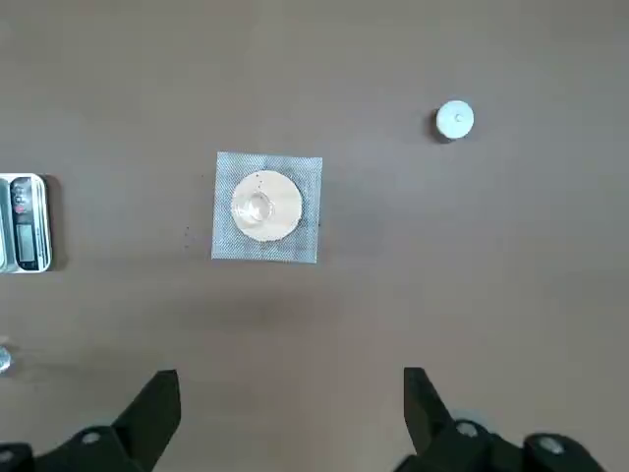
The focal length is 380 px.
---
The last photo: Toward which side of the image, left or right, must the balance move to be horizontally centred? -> right
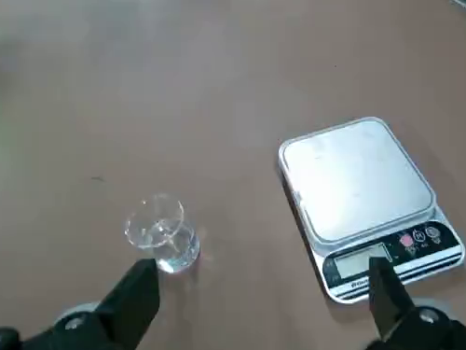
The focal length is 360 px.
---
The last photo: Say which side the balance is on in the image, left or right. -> right
